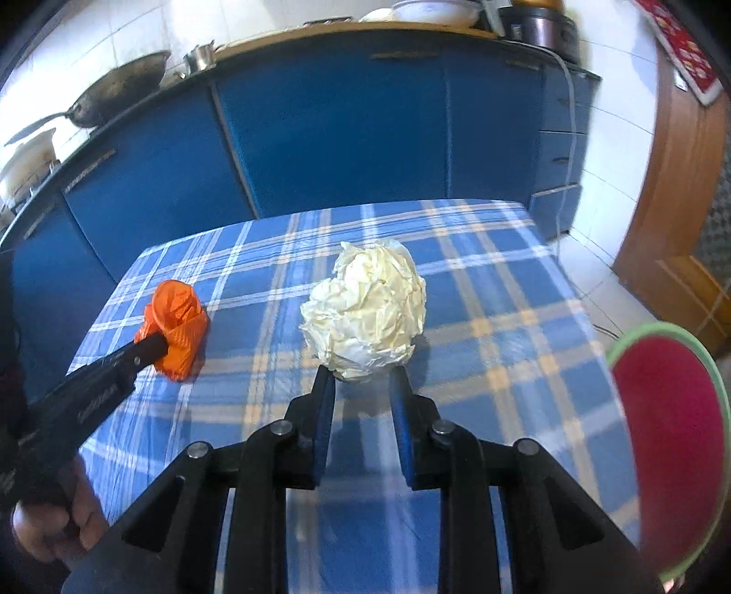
- depth to pixel [492, 342]: 17 centimeters
- pixel [170, 162] observed depth: 38 centimeters
- dist pixel [456, 341] to pixel [403, 317]: 9 centimeters
- sensor-to-pixel [403, 317] distance: 10 centimeters
- pixel [456, 341] or pixel [389, 81] nearer camera: pixel [456, 341]
